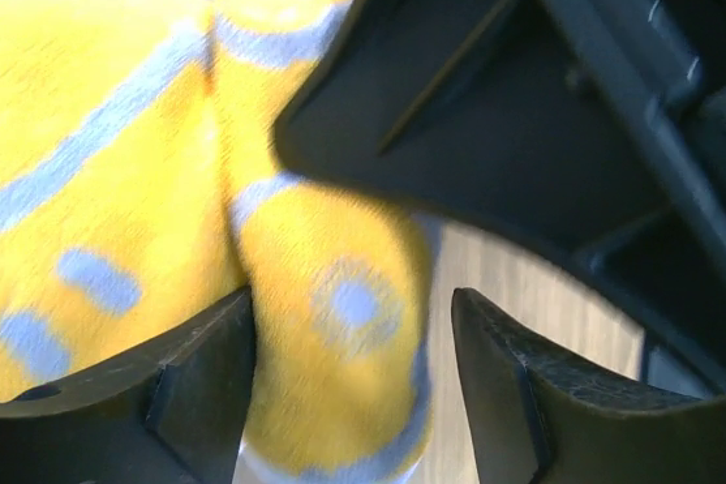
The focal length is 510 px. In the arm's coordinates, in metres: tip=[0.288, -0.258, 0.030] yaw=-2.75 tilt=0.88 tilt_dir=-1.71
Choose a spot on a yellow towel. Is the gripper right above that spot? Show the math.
Yellow towel: at (124, 191)
Going straight down, the gripper lands at: (355, 296)
Offset right in the picture: about -0.058 m
Offset up in the picture: about 0.033 m
Picture right, in the arm's axes = (cos(yaw), sin(yaw)) = (cos(-2.75), sin(-2.75)) = (-0.924, -0.382)
Picture up, in the arm's axes = (-sin(yaw), cos(yaw)) = (0.382, -0.924)
Move = offset right * picture right + offset up * picture up = -0.058 * (-0.924, -0.382) + 0.033 * (0.382, -0.924) = (0.066, -0.008) m
New position = tip + move = (0.288, -0.258) + (0.066, -0.008) = (0.354, -0.266) m
Length of the move = sqrt(0.066^2 + (-0.008)^2) = 0.066 m
Lined up (within 0.02 m)? 0.066 >= 0.02, so no
